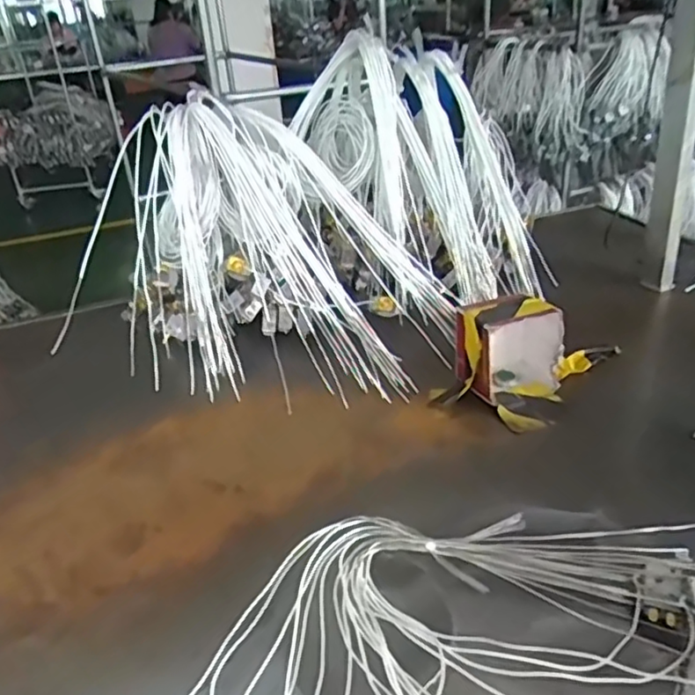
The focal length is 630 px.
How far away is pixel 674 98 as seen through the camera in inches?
40.07

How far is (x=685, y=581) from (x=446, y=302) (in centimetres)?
52.4

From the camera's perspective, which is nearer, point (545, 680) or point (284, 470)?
point (545, 680)

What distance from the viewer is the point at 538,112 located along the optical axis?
2026 millimetres

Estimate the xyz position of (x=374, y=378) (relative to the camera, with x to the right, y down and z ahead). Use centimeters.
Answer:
(3.7, 4.3, 85.9)

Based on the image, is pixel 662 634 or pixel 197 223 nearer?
pixel 662 634

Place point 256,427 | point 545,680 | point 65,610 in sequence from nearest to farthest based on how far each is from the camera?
point 545,680 → point 65,610 → point 256,427

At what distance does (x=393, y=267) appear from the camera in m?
0.957

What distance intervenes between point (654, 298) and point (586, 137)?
1.052 meters

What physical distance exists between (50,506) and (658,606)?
629mm

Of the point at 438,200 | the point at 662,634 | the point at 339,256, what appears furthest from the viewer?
the point at 339,256

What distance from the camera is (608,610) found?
55.5 centimetres

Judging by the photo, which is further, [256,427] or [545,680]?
[256,427]

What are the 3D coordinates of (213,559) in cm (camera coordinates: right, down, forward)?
(-13.4, 21.3, 63.0)

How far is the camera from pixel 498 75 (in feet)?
7.205

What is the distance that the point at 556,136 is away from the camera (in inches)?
77.32

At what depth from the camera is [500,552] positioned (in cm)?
58.8

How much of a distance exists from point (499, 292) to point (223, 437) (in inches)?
19.28

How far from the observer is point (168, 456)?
31.39 inches

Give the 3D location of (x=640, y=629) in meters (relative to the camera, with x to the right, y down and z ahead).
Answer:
(0.254, 0.245, 0.547)

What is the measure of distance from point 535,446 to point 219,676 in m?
0.449

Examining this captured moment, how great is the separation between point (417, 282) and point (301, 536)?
45.6 centimetres

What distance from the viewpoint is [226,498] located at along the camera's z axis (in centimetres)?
71.2
